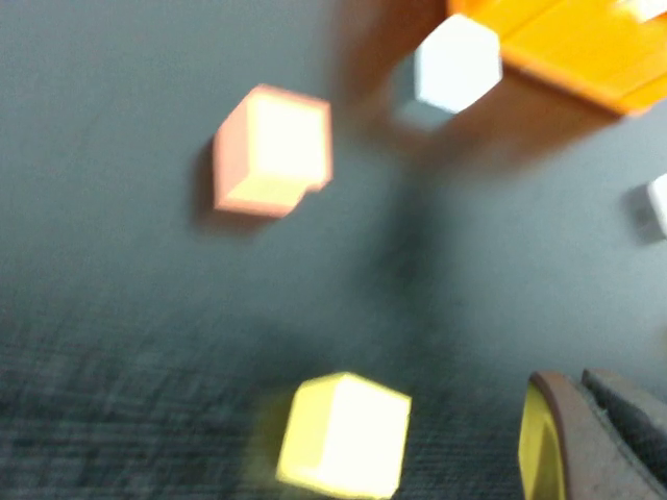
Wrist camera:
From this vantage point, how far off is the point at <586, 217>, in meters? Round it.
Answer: 0.45
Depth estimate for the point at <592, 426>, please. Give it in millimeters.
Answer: 90
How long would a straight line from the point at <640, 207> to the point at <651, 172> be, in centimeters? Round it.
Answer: 4
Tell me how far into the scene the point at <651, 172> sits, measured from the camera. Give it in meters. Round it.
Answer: 0.51
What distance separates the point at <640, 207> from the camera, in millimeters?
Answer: 490
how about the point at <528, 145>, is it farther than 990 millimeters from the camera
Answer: no
